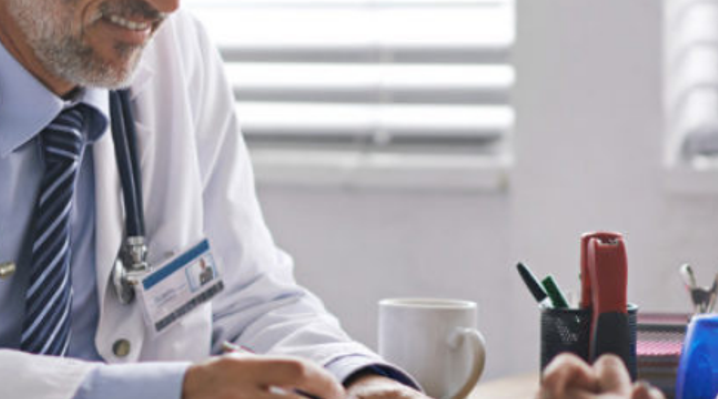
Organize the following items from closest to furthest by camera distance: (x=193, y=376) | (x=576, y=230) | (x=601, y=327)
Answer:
(x=193, y=376)
(x=601, y=327)
(x=576, y=230)

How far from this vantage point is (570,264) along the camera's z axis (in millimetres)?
2573

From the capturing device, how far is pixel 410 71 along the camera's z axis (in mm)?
2731

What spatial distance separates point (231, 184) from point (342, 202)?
0.59 meters

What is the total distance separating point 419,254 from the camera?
2.69 m

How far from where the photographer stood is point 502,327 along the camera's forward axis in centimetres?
265

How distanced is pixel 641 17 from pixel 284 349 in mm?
904

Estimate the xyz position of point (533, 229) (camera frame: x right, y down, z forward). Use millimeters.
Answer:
(263, 44, 2592)

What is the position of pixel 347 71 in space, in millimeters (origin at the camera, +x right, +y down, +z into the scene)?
(-19, -204, 2756)

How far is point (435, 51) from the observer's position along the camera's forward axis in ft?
8.85

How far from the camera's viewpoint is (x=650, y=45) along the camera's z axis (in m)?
2.53

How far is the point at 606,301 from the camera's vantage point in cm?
177

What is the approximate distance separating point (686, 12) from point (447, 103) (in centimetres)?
40

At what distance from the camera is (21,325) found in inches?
73.4

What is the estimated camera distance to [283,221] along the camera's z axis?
2735mm

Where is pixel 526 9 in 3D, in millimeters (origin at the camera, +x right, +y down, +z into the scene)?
(250, -283, 2567)

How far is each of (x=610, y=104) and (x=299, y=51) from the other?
1.72 feet

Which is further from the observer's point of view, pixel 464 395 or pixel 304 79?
pixel 304 79

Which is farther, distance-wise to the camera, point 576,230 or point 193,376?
point 576,230

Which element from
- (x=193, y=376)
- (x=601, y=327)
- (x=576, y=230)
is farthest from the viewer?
(x=576, y=230)

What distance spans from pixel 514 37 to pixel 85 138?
2.84 ft

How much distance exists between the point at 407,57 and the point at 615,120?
363mm

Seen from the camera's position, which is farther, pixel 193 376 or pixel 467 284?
pixel 467 284
